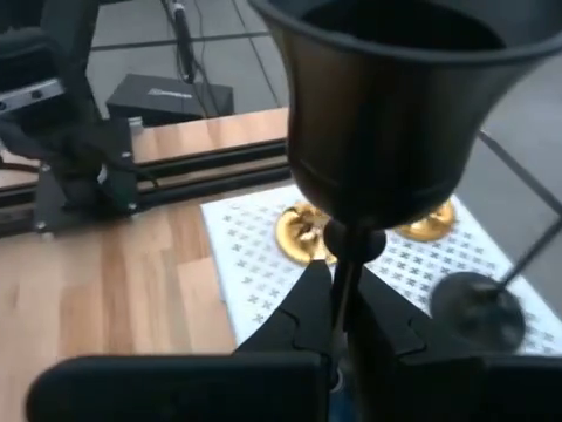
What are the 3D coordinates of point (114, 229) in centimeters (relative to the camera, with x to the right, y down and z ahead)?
(-21.8, 2.4, 50.9)

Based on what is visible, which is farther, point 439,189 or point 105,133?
point 105,133

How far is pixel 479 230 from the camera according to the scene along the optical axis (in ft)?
1.064

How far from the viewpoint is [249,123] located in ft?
2.184

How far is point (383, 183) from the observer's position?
62 mm

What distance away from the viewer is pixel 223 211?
1.089ft

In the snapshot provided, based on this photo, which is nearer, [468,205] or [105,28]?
[468,205]

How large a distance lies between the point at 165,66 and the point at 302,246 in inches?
91.50

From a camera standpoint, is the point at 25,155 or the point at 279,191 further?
the point at 25,155

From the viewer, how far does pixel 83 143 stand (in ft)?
1.452

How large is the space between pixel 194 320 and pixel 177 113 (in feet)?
4.610

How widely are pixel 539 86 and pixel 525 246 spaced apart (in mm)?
1542

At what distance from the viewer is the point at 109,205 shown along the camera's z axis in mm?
504

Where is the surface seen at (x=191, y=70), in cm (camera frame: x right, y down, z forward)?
(-29.8, -46.7, 128.7)

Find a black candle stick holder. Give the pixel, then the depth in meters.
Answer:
(396, 106), 0.051 meters

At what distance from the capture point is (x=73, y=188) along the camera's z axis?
1.590 ft

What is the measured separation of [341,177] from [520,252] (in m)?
1.824

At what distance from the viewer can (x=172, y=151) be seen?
23.99 inches
